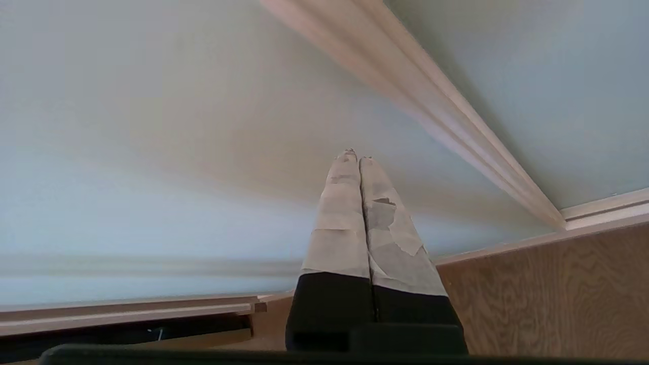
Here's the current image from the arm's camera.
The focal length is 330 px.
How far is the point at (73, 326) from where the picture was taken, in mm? 864 millimeters
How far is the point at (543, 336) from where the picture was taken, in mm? 724 millimeters
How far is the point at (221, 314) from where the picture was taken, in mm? 1317 millimeters
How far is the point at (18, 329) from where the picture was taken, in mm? 767 millimeters
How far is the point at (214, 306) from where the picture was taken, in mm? 1113 millimeters
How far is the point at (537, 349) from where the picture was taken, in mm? 709 millimeters
